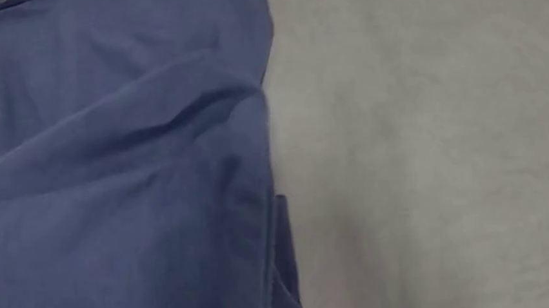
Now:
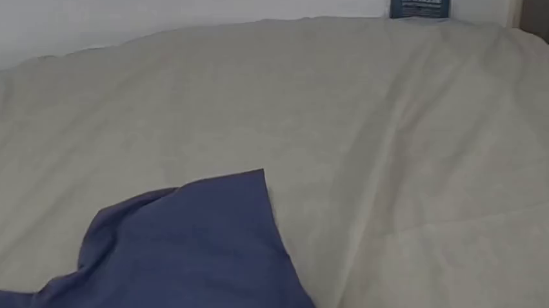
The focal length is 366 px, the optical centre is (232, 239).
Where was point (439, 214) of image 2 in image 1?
out of view
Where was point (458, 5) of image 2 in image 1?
out of view
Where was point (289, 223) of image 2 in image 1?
out of view
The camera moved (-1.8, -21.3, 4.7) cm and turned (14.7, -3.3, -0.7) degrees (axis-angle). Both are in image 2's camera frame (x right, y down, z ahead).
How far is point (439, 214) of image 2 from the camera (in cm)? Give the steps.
In image 1: out of view, so can't triangulate
Estimated depth ≈ 29.0 cm
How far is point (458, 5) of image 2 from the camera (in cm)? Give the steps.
In image 1: out of view, so can't triangulate
Estimated depth ≈ 74.1 cm
